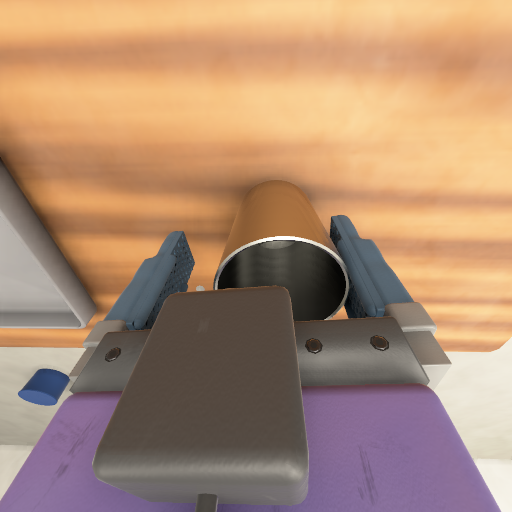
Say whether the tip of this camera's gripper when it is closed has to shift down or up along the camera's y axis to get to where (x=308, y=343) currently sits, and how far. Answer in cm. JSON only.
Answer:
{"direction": "down", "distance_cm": 3.5}

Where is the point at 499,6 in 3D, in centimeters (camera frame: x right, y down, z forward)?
(11.8, -12.1, 11.3)

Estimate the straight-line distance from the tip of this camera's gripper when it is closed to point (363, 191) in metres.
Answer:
0.086

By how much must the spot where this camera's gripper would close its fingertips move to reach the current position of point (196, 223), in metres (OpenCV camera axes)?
(-0.049, -0.016, 0.031)

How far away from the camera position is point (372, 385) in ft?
0.183

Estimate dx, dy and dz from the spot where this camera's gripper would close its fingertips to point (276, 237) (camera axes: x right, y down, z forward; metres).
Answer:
(0.007, 0.003, -0.063)

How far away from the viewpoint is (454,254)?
0.199 metres

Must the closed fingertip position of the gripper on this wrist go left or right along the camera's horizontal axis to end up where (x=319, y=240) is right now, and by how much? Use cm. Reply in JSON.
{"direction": "right", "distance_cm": 2.6}

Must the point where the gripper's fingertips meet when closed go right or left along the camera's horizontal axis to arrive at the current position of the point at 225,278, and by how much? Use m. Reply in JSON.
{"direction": "left", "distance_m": 0.018}

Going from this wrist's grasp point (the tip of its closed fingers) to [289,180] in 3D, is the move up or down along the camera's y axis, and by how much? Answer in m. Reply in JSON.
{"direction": "up", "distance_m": 0.044}

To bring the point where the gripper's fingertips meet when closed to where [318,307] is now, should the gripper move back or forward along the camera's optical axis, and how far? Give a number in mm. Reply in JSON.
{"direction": "back", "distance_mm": 26}

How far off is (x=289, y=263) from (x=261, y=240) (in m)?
0.082

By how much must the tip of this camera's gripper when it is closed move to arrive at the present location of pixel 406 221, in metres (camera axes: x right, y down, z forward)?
(0.117, -0.017, 0.024)

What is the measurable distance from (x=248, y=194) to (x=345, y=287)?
0.295ft

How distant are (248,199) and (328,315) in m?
0.085

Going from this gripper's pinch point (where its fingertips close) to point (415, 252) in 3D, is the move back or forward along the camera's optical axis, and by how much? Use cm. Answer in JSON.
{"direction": "forward", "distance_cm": 4.1}

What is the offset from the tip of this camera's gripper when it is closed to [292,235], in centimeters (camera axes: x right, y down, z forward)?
(1.4, 0.2, -6.3)

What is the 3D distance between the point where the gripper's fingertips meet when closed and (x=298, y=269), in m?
0.035

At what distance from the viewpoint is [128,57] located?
128 millimetres

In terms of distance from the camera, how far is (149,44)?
125mm
